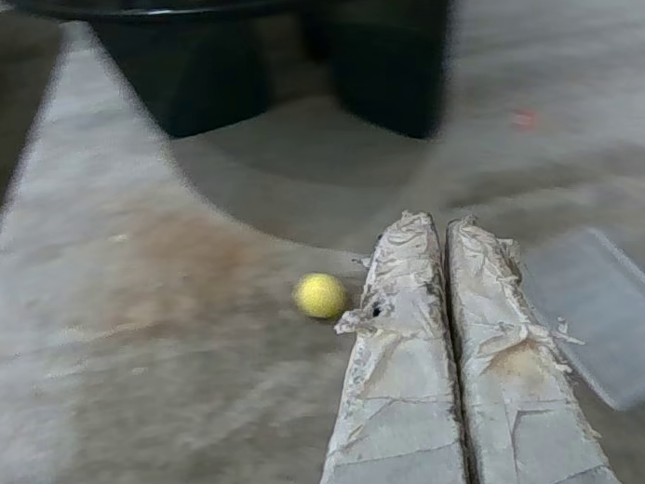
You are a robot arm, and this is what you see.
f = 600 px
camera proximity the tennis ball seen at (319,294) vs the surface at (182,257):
The tennis ball seen at (319,294).
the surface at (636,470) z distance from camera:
68.6 cm.
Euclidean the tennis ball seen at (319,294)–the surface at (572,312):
37.4 cm.
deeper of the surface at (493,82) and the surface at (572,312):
The surface at (493,82).
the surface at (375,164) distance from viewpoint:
114.2 cm.
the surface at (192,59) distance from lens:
114.8 cm.
